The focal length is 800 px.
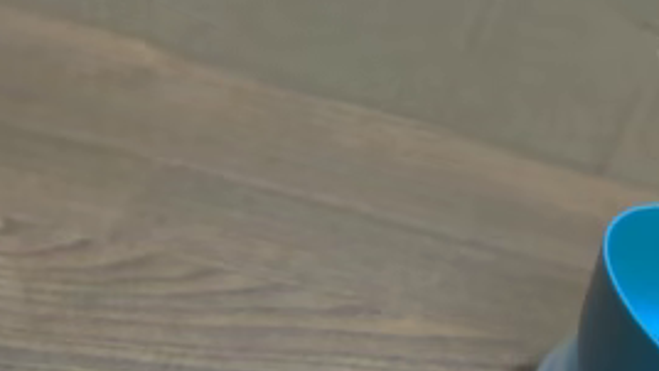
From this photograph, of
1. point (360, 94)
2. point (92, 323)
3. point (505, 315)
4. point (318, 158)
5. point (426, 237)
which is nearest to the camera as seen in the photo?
point (92, 323)

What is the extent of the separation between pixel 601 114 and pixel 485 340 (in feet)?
0.997

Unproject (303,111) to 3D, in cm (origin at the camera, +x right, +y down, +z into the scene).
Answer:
(-1.7, -5.3, 58.5)

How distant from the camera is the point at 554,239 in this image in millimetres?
533

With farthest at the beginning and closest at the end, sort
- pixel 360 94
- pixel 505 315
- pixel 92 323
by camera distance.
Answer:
pixel 360 94 > pixel 505 315 > pixel 92 323

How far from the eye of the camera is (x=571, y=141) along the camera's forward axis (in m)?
0.654

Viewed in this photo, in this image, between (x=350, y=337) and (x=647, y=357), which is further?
(x=350, y=337)

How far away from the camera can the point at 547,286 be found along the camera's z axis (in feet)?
1.564

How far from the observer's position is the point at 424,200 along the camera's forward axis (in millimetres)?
524

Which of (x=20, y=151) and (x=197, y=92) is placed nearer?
(x=20, y=151)

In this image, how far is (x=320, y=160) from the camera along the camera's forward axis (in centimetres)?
52.9

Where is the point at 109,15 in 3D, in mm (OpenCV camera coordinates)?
(-162, -125, 608)

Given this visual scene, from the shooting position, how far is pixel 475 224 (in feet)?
1.700

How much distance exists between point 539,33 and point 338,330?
333mm

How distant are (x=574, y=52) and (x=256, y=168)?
28.2cm

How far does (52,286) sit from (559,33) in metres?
0.426

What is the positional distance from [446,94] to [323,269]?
10.24 inches

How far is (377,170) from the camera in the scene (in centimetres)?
54.2

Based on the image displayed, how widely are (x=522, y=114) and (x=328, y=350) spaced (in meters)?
0.341

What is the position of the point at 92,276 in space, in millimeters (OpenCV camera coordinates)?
(-107, 42, 369)

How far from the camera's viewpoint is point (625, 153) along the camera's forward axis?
659 mm

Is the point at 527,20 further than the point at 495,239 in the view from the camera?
Yes

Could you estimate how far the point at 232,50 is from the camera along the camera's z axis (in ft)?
2.034
